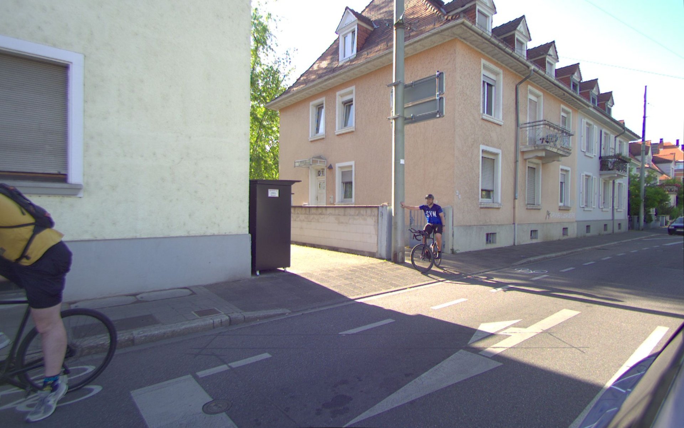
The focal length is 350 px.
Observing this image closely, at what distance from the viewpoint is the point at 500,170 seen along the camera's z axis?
14232 millimetres

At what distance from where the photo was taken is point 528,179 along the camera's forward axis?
15918 mm

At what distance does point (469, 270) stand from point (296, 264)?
4420mm

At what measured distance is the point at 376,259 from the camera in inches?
375

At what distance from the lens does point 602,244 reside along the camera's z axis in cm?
1629

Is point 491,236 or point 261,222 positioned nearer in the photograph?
point 261,222

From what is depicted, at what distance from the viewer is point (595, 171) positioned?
22372 millimetres

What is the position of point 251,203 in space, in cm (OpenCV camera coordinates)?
(-184, -14, 757)

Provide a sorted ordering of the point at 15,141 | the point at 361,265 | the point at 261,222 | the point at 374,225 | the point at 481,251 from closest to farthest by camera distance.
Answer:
1. the point at 15,141
2. the point at 261,222
3. the point at 361,265
4. the point at 374,225
5. the point at 481,251

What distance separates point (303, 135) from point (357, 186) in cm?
509

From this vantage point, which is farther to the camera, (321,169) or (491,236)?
(321,169)

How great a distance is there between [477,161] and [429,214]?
15.6 feet

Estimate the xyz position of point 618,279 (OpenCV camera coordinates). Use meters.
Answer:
(6.39, 1.52, 8.03)

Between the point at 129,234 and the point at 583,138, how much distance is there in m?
23.6

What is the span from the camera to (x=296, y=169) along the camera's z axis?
64.2 ft

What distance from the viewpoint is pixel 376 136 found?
49.0ft

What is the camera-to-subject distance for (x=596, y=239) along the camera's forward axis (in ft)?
60.7

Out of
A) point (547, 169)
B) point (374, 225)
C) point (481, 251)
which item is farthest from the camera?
point (547, 169)

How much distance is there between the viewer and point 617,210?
2565 cm

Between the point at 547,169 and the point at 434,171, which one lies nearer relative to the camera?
the point at 434,171

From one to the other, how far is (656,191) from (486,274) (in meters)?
31.7

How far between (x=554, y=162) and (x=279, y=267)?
1604cm

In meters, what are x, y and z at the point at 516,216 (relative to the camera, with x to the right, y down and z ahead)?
(7.66, 0.27, 15.11)
